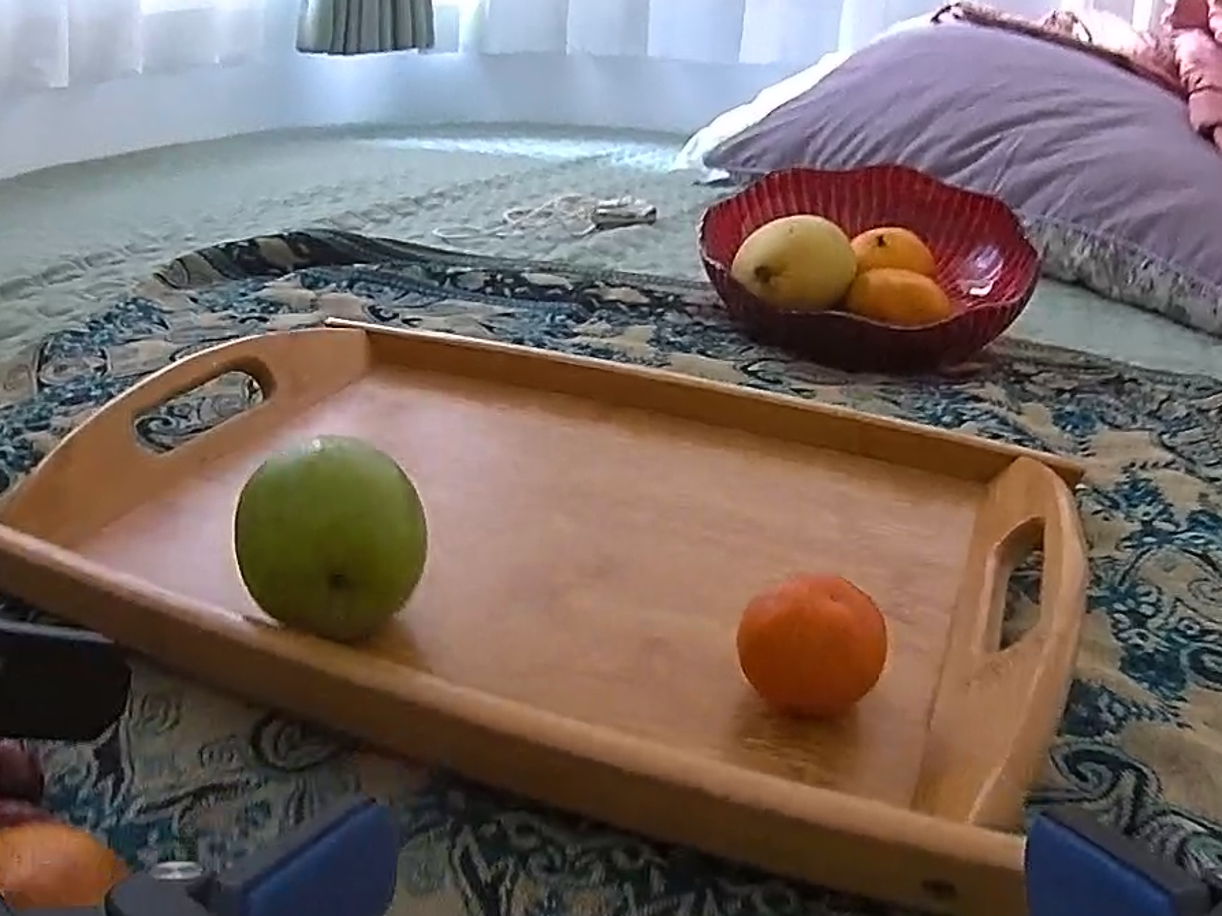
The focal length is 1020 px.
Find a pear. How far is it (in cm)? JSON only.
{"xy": [797, 260], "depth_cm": 58.9}
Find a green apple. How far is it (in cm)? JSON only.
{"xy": [327, 525], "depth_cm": 26.8}
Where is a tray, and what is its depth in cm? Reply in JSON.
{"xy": [607, 507], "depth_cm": 38.0}
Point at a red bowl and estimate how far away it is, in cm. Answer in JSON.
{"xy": [987, 267], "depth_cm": 63.2}
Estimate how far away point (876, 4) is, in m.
1.518
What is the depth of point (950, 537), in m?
0.382
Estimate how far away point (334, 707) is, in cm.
25.4
